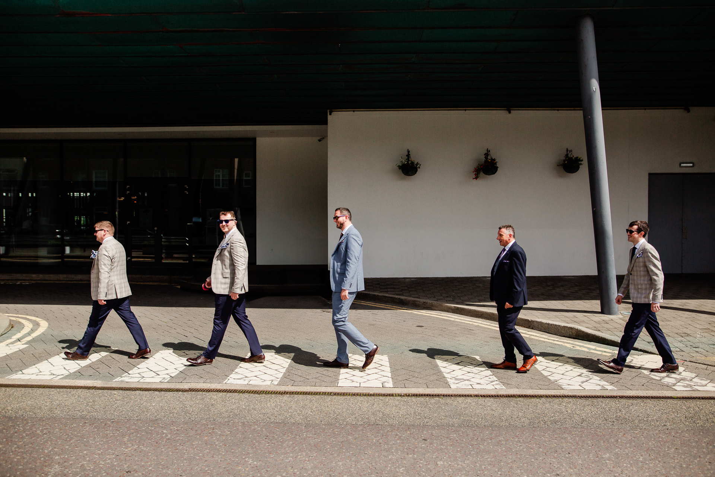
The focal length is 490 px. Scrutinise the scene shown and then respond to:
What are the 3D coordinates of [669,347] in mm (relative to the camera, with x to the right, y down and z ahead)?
(3352, 1172, 5254)

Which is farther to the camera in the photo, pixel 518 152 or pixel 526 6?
pixel 518 152

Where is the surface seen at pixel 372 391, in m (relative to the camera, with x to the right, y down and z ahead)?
(0.15, 1.48, 4.73)

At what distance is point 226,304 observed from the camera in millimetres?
5562

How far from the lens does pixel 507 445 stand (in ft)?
11.8

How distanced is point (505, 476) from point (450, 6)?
6.49 meters

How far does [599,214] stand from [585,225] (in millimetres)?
5087

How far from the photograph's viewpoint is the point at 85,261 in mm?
15508

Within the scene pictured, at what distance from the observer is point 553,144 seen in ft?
41.7

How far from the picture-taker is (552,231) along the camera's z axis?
499 inches

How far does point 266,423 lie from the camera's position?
3.97 metres

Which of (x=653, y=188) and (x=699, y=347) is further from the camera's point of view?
(x=653, y=188)

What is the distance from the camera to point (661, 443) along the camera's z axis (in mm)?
3615

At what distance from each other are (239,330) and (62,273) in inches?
357

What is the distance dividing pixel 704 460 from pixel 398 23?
6.86 metres

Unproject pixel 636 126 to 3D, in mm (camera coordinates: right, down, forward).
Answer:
(7269, -2918, 12734)

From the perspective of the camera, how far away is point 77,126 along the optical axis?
588 inches

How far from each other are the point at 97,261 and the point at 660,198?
13150 millimetres

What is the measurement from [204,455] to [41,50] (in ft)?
28.5

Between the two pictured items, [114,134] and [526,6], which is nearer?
[526,6]

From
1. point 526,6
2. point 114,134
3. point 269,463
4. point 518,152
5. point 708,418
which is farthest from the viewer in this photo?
point 114,134

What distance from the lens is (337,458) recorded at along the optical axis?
3.38 metres

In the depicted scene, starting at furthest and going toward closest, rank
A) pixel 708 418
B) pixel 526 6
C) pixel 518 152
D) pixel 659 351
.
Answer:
1. pixel 518 152
2. pixel 526 6
3. pixel 659 351
4. pixel 708 418
